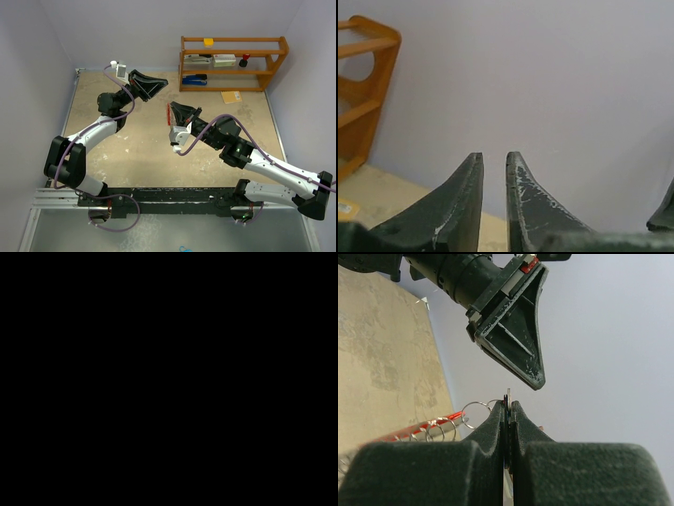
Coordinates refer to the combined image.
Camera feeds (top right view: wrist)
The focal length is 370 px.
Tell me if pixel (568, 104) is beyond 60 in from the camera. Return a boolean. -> False
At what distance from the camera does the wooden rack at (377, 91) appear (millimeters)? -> 736 mm.
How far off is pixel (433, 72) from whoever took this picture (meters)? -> 0.785 m.
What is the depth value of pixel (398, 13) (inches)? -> 29.7 in.
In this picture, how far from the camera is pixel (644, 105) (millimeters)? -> 768 mm.
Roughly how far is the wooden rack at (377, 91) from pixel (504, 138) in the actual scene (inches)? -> 11.1 in.
